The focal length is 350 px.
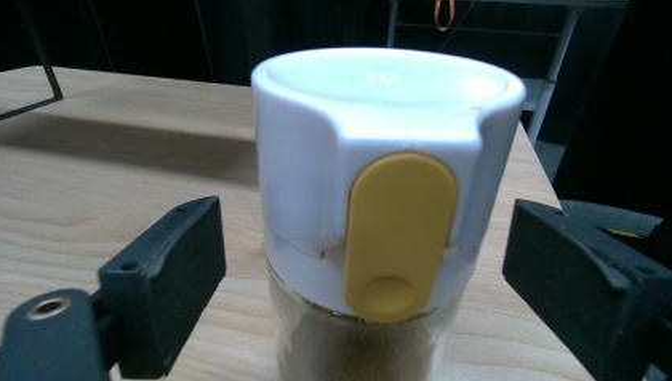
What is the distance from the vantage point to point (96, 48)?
1231mm

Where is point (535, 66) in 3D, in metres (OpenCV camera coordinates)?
(0.793, -0.494, 1.380)

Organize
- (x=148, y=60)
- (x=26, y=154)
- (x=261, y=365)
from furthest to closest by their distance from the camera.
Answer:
(x=148, y=60) → (x=26, y=154) → (x=261, y=365)

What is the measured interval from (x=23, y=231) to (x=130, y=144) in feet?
0.426

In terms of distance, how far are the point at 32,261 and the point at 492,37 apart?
155.6 cm

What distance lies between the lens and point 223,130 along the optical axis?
37.1 centimetres

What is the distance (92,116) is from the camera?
39.1 centimetres

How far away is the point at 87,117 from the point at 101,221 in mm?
210

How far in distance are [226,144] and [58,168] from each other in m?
0.141

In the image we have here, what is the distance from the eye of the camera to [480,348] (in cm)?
17.0

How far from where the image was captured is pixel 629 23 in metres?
0.652

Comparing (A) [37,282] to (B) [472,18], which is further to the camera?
(B) [472,18]

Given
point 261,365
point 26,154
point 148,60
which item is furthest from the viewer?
point 148,60

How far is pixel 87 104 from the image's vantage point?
419 mm

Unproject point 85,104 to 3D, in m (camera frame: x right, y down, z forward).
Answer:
(-0.306, -0.105, 0.419)

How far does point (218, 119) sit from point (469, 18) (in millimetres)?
1312

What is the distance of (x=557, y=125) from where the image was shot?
4.821 feet

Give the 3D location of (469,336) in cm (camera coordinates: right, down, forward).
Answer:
(6.7, 7.4, 17.5)

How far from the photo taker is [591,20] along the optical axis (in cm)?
125.8

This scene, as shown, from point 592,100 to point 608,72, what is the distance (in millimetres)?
58

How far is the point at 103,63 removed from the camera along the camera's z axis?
1.261 meters

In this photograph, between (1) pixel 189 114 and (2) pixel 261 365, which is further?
(1) pixel 189 114

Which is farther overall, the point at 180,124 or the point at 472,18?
the point at 472,18
